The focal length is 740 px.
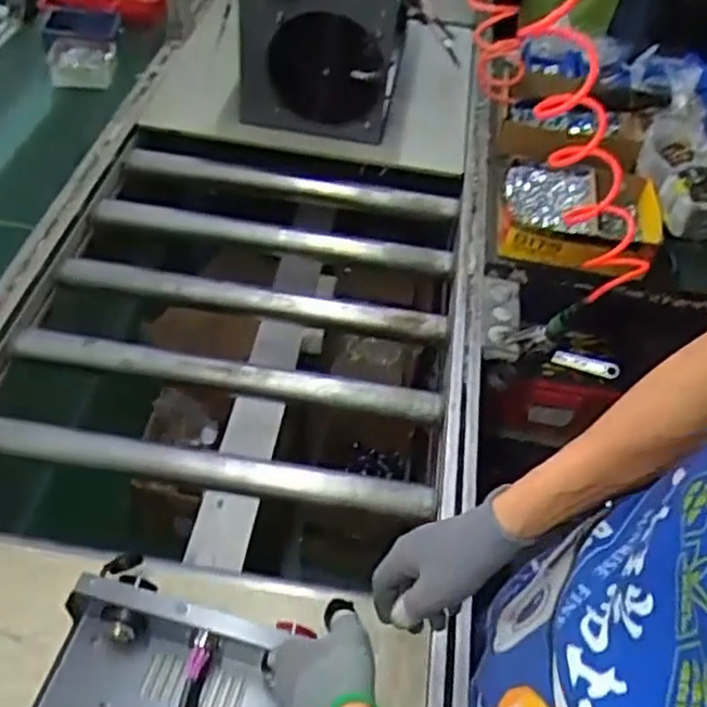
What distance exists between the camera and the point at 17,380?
135.8 cm

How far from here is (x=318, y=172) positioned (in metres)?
1.308

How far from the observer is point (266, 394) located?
1.004m

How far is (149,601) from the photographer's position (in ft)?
2.256

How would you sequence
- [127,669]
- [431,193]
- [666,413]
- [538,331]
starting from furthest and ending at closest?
[431,193]
[538,331]
[127,669]
[666,413]

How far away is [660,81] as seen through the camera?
55.27 inches

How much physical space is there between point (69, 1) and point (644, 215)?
1113 millimetres

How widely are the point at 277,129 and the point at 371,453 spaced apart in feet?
2.363

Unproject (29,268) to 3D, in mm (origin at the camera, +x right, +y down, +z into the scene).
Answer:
(-475, -125, 1087)

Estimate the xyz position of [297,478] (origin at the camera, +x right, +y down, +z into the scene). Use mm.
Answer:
(-67, 151, 893)

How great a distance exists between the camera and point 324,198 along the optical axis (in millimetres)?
1286

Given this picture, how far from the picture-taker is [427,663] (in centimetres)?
74.1

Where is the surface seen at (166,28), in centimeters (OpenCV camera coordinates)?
(-36.5, -63.3, 144.5)

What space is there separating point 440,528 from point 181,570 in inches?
12.20

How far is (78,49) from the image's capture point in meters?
1.358

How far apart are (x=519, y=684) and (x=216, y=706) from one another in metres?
0.334

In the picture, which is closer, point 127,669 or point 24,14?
point 127,669

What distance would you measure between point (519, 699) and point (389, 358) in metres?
1.161

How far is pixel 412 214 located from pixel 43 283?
2.006ft

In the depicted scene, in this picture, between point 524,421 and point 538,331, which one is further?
point 524,421

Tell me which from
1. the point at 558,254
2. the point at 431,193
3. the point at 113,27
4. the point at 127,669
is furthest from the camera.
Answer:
the point at 113,27

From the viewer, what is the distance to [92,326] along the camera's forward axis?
125.5 cm

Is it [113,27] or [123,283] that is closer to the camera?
[123,283]
